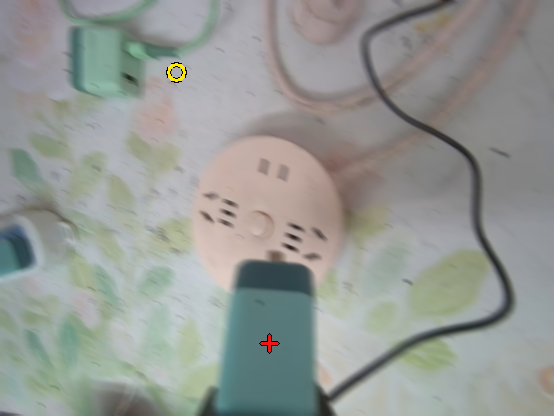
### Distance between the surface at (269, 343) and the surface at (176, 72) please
8.2 in.

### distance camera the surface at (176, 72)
8.8 in.

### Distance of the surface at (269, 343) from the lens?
3.0 in.

